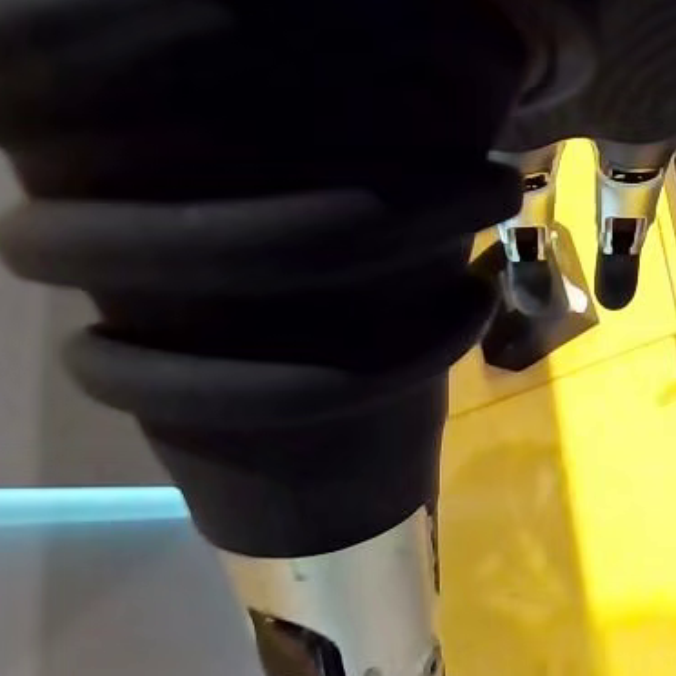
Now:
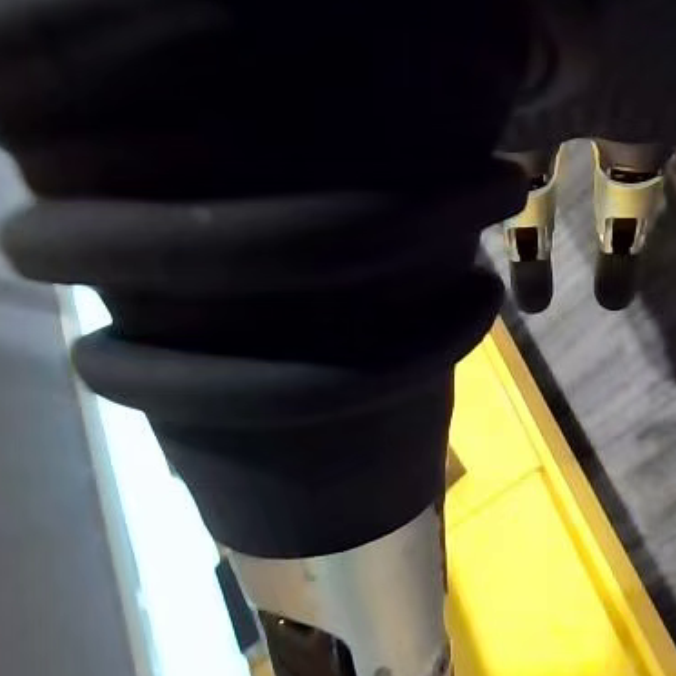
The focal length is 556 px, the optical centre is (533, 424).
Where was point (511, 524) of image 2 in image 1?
[633, 382]
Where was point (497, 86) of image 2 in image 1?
on the gripper
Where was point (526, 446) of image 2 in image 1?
[669, 309]
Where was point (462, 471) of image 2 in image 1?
[598, 320]
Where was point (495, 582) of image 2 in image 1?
[602, 431]
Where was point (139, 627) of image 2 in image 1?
hidden
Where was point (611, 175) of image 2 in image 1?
on the gripper
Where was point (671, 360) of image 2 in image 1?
out of view
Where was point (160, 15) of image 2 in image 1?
on the gripper
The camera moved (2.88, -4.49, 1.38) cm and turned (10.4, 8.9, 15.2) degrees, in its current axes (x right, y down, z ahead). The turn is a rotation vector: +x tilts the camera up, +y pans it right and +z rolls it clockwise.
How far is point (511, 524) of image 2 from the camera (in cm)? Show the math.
Match in image 1: (633, 382)
Lens distortion: small
Corrected for the turn = (633, 382) rotated by (-10.4, -8.9, -15.2) degrees = (545, 469)
Parallax in y = 469 - 524 = -55 px
Pixels from centre = 469 - 424 = 45 px
Depth = (focal length × move down - pixels from centre × move ahead) / parallax = (556 × (-4.49) - 45 × 1.38) / (-55) = (-2496.44 - 62.1) / (-55) = -2558.54 / (-55) = 46.5 cm
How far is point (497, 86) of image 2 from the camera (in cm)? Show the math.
Match in image 1: it moves with the camera, so can't triangulate
Estimated depth ≈ 5.1 cm
